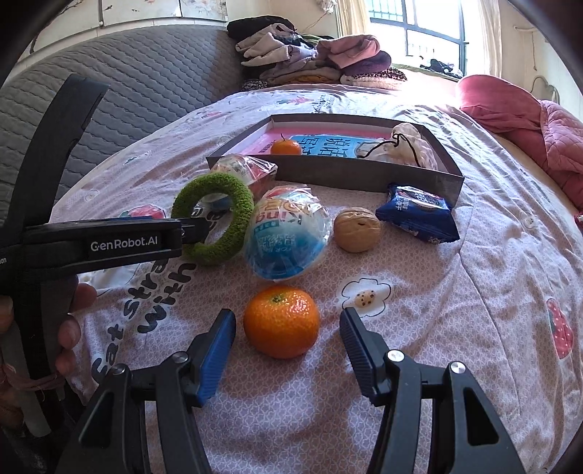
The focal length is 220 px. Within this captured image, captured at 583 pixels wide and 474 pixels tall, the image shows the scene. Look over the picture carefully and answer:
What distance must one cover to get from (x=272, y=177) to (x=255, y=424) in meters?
0.198

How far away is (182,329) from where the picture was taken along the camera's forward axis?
0.426 feet

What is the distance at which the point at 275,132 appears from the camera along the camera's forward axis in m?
0.379

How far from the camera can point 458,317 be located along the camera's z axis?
0.111 m

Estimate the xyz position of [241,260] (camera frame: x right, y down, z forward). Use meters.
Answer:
(-0.035, 0.004, 0.164)

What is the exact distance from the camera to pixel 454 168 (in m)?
0.190

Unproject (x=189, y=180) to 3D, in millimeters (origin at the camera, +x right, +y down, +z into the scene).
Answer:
(-142, -107, 284)

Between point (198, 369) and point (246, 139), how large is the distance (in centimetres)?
34.9

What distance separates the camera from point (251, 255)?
0.411 feet

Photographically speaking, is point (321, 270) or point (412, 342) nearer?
point (412, 342)

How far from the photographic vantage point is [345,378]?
10.1 centimetres

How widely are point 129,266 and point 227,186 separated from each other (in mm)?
125

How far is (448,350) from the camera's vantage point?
10.0cm

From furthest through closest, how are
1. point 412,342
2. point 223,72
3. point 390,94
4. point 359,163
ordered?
point 223,72, point 390,94, point 359,163, point 412,342

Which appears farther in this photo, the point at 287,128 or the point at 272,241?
the point at 287,128

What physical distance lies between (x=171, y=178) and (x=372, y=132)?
0.352 m

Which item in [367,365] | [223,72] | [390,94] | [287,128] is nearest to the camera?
[367,365]

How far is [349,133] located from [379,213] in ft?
0.874

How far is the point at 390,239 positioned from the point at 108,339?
0.781 feet

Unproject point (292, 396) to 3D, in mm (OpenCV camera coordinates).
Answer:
(2, 72, 97)

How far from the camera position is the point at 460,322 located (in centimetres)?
10.8

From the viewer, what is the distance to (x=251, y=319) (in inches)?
4.27

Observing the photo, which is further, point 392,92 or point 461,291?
point 392,92
